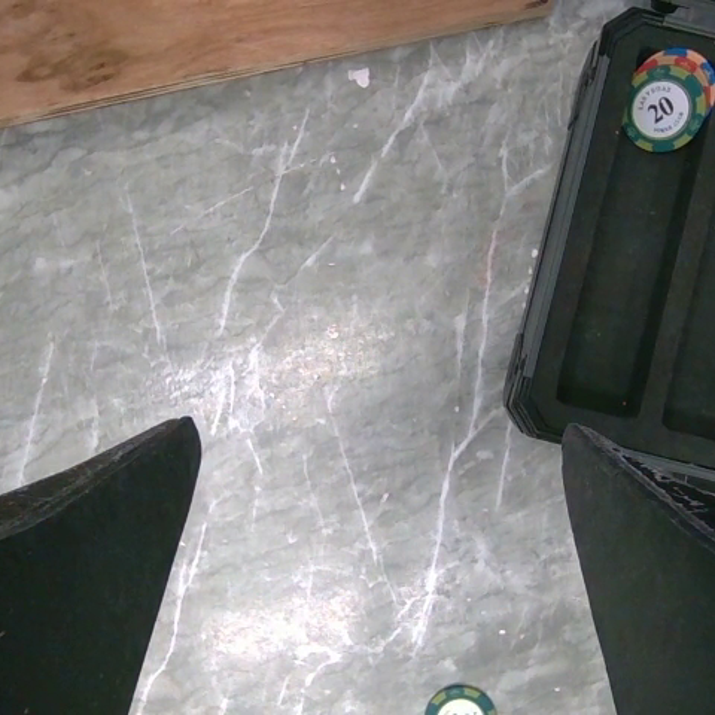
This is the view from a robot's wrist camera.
[request] Lateral offset, tool tip to the green chip near (666, 112)?
[reply] 13.0 cm right
[request] Sideways distance, fingertips to the case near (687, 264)?
[reply] 13.8 cm right
[request] How much distance separates the camera from the green chip near (666, 112)?
[reply] Approx. 30.7 cm
[request] Along the line the hand is pointing, how far ahead of the fingertips does the case lie?
[reply] Approx. 14.6 cm
